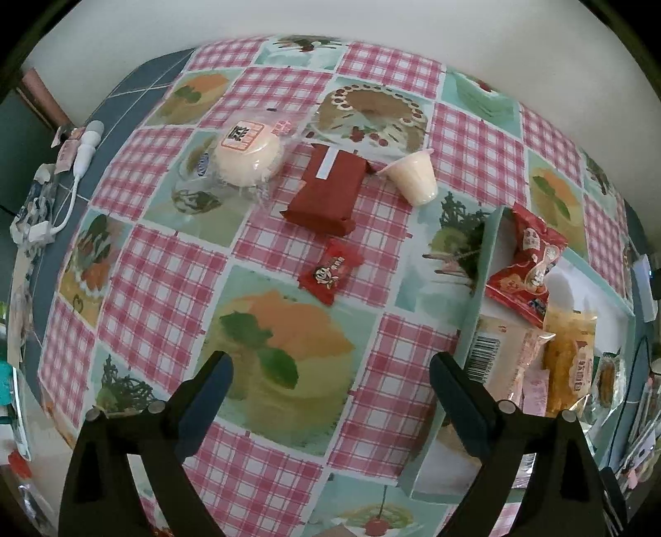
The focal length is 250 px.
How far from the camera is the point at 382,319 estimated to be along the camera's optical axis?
17.6cm

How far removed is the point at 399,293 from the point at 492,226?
0.094m

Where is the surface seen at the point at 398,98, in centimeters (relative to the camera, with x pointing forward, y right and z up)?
(21.9, 7.6, 20.7)

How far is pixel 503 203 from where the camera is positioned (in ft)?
0.643

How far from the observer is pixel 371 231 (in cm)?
19.0

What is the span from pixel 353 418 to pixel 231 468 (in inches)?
4.14

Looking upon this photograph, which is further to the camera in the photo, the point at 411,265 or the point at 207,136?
the point at 207,136

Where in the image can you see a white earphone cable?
[73,198]

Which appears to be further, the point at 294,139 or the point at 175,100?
the point at 175,100

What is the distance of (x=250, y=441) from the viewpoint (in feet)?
0.510

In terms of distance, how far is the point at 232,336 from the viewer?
173mm

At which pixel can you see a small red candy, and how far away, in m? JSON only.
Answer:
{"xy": [331, 272], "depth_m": 0.168}

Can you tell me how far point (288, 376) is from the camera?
0.167 meters

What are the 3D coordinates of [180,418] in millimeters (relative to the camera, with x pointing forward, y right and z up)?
(61, -46, -42)

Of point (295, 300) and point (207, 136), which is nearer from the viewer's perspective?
point (295, 300)

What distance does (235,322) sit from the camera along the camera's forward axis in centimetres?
17.5

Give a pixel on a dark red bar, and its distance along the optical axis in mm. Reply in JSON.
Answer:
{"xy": [326, 191], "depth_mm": 170}

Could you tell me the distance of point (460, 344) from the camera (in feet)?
0.510

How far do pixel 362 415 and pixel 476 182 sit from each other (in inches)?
8.90

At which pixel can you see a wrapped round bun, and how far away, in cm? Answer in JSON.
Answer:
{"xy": [248, 153], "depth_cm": 15.8}

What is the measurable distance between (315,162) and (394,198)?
7.1 cm

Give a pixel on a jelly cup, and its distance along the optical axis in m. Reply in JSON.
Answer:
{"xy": [414, 177], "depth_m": 0.168}
